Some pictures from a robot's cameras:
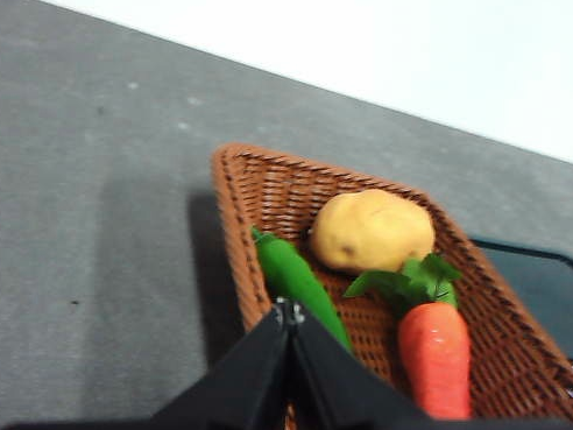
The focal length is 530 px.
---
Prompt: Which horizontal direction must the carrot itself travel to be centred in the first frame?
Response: left

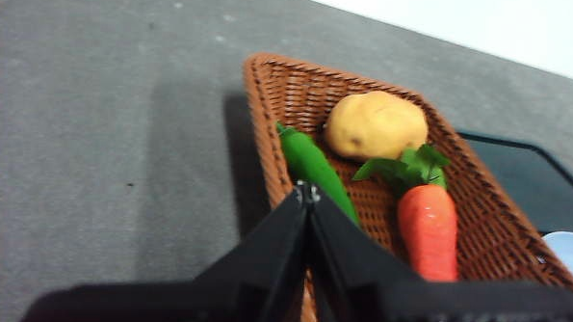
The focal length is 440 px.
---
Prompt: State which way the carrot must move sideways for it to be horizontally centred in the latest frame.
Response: left

